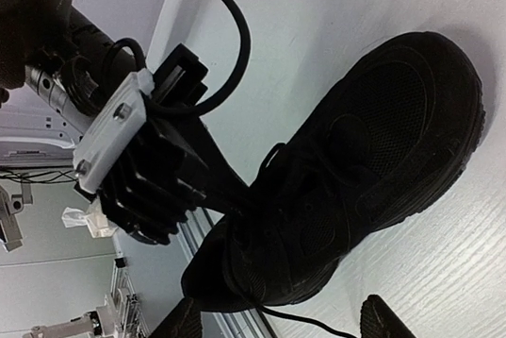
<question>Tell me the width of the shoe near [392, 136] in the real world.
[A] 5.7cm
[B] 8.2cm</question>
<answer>B</answer>
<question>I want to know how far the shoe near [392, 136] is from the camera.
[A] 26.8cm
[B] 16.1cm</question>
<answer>B</answer>
